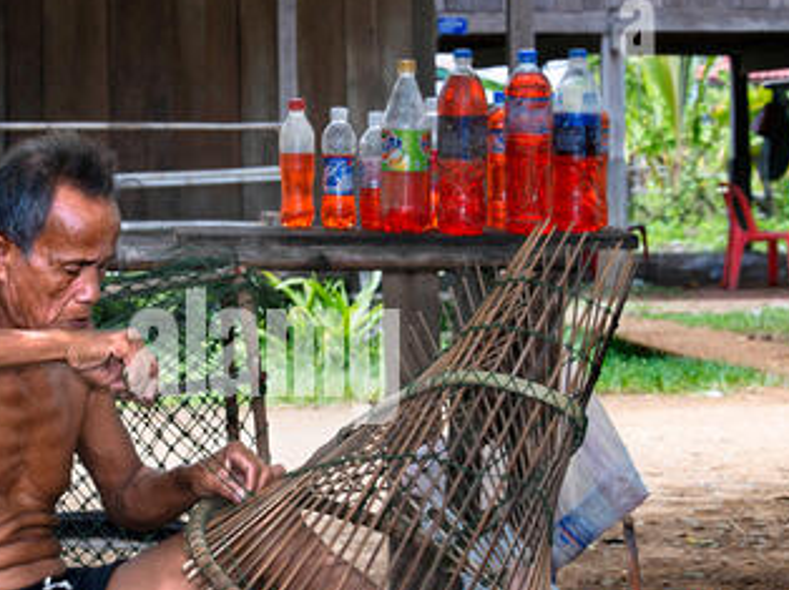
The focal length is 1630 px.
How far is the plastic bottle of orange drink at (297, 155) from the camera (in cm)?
458.2
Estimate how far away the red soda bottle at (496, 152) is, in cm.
441.6
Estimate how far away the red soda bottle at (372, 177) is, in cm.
449.2
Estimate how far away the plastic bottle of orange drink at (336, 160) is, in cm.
440.2
